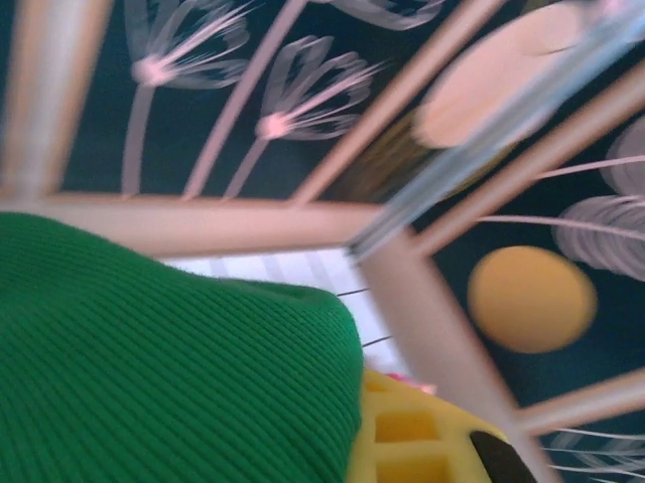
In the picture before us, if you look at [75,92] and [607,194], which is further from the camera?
[607,194]

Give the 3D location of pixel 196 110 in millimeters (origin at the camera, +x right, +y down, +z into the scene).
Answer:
(-118, -126, 375)

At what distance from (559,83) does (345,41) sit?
0.396 meters

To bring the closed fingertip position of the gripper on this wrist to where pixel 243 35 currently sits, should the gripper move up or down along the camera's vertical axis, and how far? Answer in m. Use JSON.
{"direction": "up", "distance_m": 0.207}

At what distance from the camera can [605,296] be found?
579 mm

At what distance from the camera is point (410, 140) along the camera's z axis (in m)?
0.603

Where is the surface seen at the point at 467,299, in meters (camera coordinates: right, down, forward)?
(0.266, 0.101, 0.722)

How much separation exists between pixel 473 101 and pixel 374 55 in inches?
9.16

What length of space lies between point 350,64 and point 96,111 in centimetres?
24.4

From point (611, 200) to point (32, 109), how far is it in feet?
2.282

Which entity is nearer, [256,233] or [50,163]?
[50,163]

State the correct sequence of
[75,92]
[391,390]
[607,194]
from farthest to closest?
1. [607,194]
2. [75,92]
3. [391,390]

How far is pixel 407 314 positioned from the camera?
0.803 m

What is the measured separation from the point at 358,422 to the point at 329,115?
44.0 centimetres

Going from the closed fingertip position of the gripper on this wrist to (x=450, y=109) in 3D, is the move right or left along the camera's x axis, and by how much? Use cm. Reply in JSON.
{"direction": "right", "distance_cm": 18.7}

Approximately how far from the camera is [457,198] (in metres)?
0.730

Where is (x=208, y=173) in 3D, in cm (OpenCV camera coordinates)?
(-13.1, -8.2, 46.4)

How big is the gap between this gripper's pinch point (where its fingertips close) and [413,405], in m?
0.026

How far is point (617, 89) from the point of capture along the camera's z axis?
0.557 metres

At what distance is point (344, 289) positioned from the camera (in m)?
0.750

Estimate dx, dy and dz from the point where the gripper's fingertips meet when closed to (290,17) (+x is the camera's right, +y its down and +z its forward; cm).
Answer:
(-2.6, -22.4, 23.8)

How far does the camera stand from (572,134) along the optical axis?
1.960 ft

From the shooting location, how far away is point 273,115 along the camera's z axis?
42.7cm

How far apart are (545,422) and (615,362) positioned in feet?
0.480

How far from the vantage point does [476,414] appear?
70.9 centimetres

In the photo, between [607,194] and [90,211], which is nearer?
[90,211]

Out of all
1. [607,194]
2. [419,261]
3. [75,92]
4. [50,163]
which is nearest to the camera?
[75,92]
